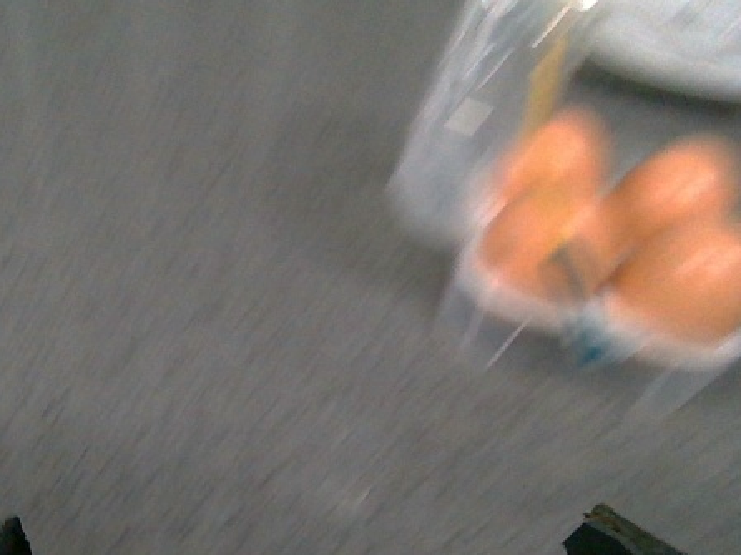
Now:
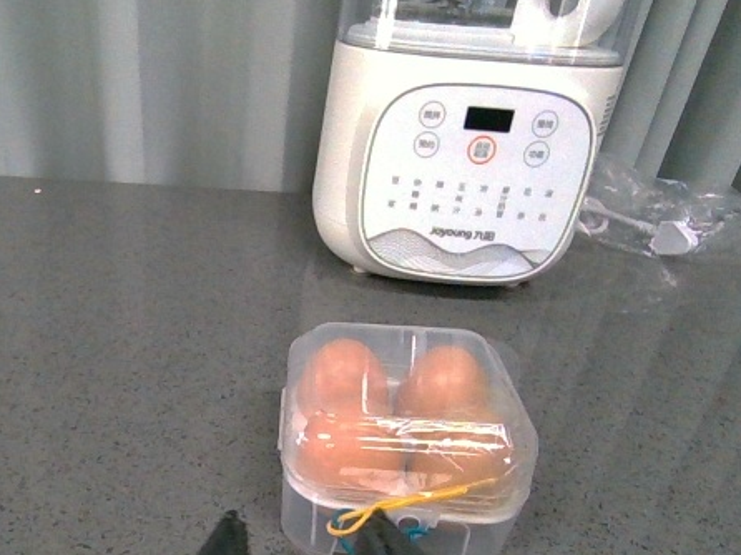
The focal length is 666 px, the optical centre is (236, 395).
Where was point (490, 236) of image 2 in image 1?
out of view
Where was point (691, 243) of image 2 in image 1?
out of view
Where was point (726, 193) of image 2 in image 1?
out of view
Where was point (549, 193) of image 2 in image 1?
out of view
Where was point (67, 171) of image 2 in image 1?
out of view
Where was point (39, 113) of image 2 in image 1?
out of view
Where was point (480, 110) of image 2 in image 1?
out of view
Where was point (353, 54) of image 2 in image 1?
out of view
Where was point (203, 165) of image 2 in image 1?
out of view
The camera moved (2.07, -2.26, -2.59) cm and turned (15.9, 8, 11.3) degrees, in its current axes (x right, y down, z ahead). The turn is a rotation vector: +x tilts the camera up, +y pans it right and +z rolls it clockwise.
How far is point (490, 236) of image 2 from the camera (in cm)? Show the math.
Match in image 1: out of view, so can't triangulate
Depth ≈ 47.0 cm
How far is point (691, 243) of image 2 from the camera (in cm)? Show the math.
Match in image 1: out of view, so can't triangulate
Depth ≈ 61.1 cm
